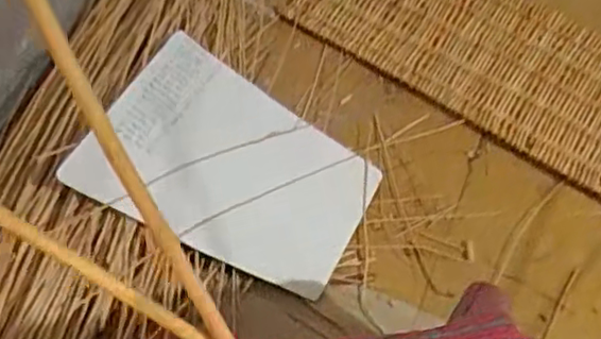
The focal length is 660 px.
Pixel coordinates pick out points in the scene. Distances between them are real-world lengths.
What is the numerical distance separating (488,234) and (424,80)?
24.2cm

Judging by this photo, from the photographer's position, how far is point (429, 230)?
0.879 meters

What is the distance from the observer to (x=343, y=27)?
999 mm

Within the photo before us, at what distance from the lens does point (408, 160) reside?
0.922m

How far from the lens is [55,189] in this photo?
0.784 metres

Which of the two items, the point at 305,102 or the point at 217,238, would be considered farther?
the point at 305,102

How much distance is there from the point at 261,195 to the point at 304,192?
56mm

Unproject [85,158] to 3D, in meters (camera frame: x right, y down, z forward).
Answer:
(-0.252, -0.012, 0.774)

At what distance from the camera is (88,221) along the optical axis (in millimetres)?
757

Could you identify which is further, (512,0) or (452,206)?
(512,0)

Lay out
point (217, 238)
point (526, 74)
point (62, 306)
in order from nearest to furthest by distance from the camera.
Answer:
point (62, 306) → point (217, 238) → point (526, 74)

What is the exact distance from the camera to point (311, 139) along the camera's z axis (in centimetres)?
89.7

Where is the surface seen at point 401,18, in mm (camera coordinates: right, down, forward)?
(153, -227, 1002)

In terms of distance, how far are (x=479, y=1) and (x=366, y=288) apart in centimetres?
46.6

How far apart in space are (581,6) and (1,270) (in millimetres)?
964

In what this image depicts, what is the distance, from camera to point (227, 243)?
817 mm

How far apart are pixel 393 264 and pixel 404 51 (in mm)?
327

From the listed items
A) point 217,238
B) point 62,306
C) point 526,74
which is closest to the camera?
point 62,306

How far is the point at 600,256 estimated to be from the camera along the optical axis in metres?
0.860

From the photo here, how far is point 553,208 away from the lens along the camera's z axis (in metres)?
0.883

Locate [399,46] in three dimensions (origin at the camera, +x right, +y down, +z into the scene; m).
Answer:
(0.148, -0.183, 0.991)

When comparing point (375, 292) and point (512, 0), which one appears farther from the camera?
point (512, 0)

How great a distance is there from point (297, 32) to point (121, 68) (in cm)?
27.6
